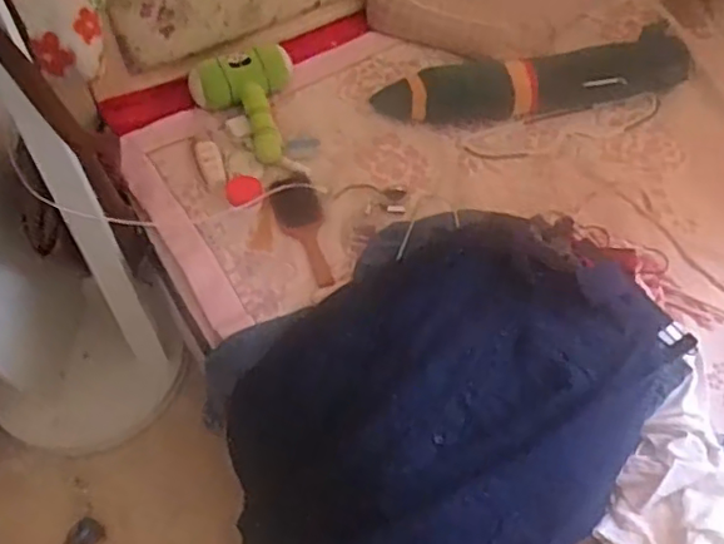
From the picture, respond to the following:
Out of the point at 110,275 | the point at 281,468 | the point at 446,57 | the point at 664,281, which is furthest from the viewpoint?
the point at 446,57

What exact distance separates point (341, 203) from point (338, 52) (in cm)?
37.3

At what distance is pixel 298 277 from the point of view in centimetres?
116.4

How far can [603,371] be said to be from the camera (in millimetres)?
934

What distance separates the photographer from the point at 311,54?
4.652 feet

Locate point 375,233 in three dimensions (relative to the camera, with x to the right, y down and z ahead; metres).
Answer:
(0.022, -0.064, 1.216)

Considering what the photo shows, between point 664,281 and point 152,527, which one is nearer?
point 664,281

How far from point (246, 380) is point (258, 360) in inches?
1.37

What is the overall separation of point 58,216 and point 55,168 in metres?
0.135

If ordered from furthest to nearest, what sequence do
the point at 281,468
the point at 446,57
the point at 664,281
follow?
the point at 446,57 > the point at 664,281 > the point at 281,468

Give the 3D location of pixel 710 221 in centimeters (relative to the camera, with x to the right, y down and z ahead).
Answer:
(58.9, -8.6, 121.6)

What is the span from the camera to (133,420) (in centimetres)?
145.3

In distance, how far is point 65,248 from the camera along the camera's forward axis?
1208 mm

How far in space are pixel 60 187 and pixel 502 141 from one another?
0.756m

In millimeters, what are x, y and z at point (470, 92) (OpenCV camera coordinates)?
(199, -330, 1321)

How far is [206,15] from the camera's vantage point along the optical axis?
1280 millimetres

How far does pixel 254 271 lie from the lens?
3.845 feet

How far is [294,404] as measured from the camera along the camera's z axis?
1025 millimetres

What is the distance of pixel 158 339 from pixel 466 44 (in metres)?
0.851

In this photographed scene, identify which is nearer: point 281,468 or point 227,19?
point 281,468

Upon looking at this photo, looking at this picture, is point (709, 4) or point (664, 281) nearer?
point (664, 281)

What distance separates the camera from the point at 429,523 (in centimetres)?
89.2

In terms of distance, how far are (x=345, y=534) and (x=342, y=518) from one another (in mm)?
20
